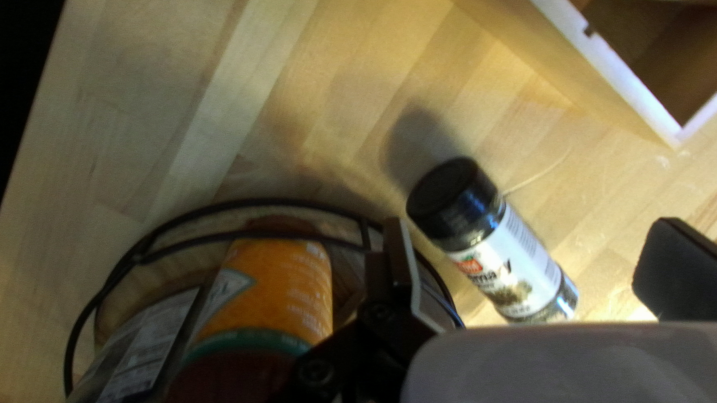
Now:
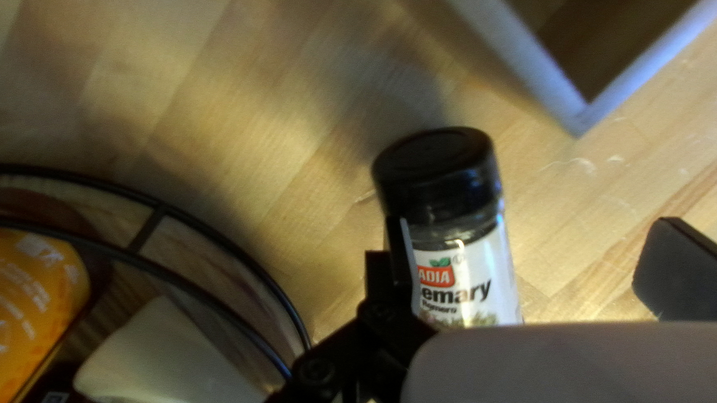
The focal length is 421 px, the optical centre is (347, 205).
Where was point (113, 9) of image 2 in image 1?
[330, 87]
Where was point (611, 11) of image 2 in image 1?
[685, 62]
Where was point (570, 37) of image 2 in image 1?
[656, 78]
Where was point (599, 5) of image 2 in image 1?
[674, 56]
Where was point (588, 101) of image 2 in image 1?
[682, 126]
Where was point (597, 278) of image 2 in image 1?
hidden
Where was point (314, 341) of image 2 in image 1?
[453, 313]
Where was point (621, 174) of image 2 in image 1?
[689, 164]
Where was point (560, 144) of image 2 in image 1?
[642, 147]
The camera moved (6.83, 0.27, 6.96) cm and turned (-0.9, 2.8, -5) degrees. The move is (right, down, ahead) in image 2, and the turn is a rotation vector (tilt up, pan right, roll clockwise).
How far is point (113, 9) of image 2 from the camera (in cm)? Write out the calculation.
Match in image 1: (330, 87)
Lens distortion: small
Corrected for the turn = (330, 87) rotated by (0.9, -2.8, 5) degrees = (320, 78)
Shift in x = 320 − 113 = 207 px
Pixels from centre = 320 − 347 = -27 px
Depth = (focal length × move right − pixels from centre × move ahead) ÷ shift = (421 × 6.83 − (-27) × 6.96) ÷ 207 = (2875.43 − (-187.92)) ÷ 207 = 3063.35 ÷ 207 = 14.8 cm
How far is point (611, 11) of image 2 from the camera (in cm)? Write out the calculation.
Match in image 1: (685, 62)
Lens distortion: small
Corrected for the turn = (685, 62) rotated by (0.9, -2.8, 5) degrees = (665, 88)
Shift in y = 88 − 11 = 77 px
Pixels from centre = 88 − 205 = -117 px
Depth = (focal length × move down − pixels from centre × move ahead) ÷ shift = (421 × 0.27 − (-117) × 6.96) ÷ 77 = (113.67 − (-814.32)) ÷ 77 = 927.99 ÷ 77 = 12.1 cm
